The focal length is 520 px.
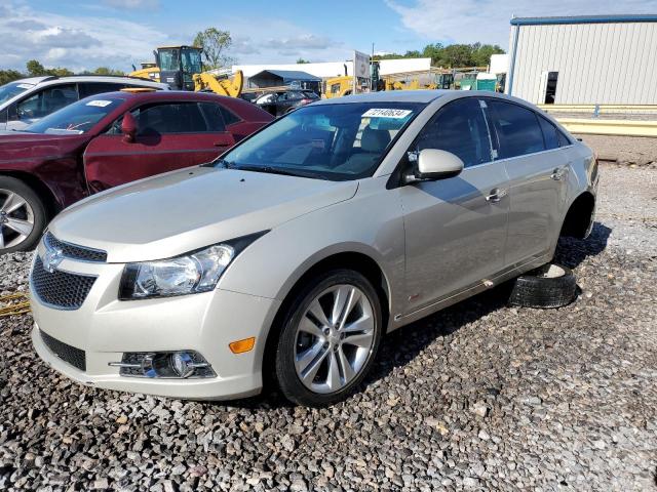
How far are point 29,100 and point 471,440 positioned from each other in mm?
8174

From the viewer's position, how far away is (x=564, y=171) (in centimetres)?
434

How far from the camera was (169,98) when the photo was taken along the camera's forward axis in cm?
618

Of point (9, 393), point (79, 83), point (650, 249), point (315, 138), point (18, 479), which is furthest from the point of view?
point (79, 83)

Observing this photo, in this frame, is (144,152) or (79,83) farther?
(79,83)

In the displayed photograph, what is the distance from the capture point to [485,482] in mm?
2305

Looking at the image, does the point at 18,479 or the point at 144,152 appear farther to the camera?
the point at 144,152

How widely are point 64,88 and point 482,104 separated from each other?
7.27m

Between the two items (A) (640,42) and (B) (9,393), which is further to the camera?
(A) (640,42)

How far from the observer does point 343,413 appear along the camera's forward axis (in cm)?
279

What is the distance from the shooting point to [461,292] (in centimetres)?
351

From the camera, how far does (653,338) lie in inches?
145

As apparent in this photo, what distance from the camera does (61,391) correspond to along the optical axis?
2975 mm

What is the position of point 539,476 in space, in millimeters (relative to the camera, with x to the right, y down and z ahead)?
(945, 1032, 2340)

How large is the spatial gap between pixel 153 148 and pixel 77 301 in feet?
12.3

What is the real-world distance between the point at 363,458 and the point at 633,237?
5.16m

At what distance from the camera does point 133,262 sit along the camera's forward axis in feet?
7.64

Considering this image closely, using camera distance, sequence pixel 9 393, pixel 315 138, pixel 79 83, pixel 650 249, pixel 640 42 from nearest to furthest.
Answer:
pixel 9 393, pixel 315 138, pixel 650 249, pixel 79 83, pixel 640 42

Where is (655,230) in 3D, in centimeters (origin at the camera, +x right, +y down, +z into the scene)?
(404, -20, 645)

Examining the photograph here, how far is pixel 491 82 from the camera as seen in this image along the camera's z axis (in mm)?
42406

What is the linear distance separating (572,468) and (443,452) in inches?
22.5

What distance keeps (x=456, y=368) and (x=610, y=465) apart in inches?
40.7

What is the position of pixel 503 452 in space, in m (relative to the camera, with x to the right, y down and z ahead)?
(0.84, 0.99, 2.50)
